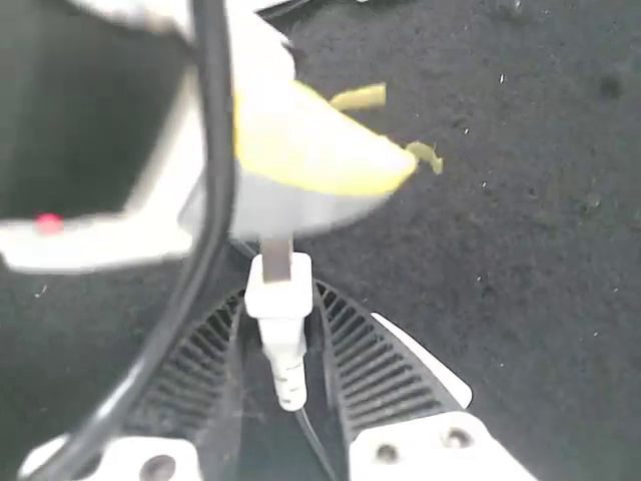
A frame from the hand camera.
Along the camera's viewing axis, the white plug seen at <272, 292> is 0.110 m out.
The spot at <308, 338> appears at a camera distance of 0.122 m.
From where the picture was taken, the spot at <147, 161> is about 0.073 m away.
Of the spot at <269, 453> and the spot at <227, 328>, the more remote from the camera is the spot at <269, 453>.
Between the spot at <245, 331> and the spot at <611, 139>, the lens is nearest to the spot at <245, 331>.
From the lens, the spot at <630, 276> is about 0.214 m away.
The distance from the white plug seen at <272, 292> to the spot at <147, 161> is 0.048 m.
The 3D distance between the spot at <245, 331> and the spot at <611, 139> comes to 0.224 m.
